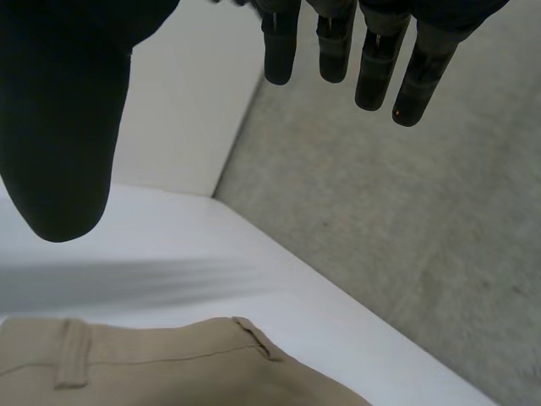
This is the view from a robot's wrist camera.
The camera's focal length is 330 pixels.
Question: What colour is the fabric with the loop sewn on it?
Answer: Tan or khaki

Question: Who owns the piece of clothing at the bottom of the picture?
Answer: Can't tell from the photo

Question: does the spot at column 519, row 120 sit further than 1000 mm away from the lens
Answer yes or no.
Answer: No

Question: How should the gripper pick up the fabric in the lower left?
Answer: Pinch a fold of it gently between the fingers and lift slowly so it doesn't snag.

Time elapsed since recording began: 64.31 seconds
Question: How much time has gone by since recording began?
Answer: 64.31 seconds have gone by since recording began.

